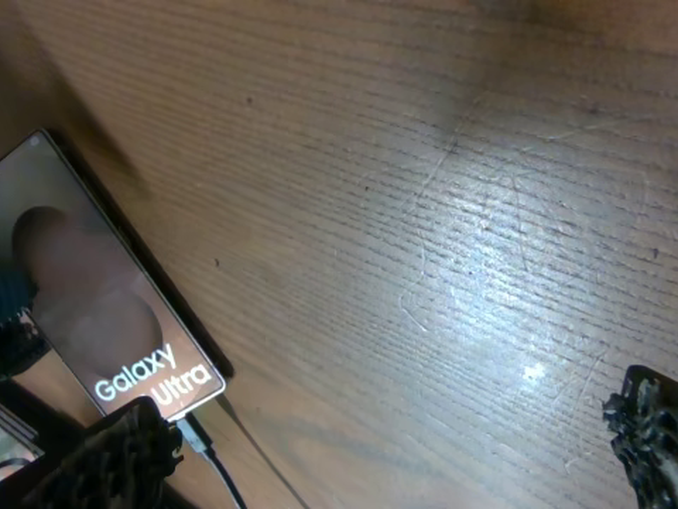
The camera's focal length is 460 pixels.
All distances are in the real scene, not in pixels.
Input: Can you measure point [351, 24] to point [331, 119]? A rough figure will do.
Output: 30 mm.
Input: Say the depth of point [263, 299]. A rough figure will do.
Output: 212 mm.
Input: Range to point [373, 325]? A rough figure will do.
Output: 183 mm.
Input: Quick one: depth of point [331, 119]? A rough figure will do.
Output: 154 mm.
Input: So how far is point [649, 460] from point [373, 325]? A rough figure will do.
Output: 114 mm.
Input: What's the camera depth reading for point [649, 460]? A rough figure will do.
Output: 77 mm.
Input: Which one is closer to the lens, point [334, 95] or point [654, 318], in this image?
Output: Point [654, 318].
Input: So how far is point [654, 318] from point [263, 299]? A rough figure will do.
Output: 152 mm.
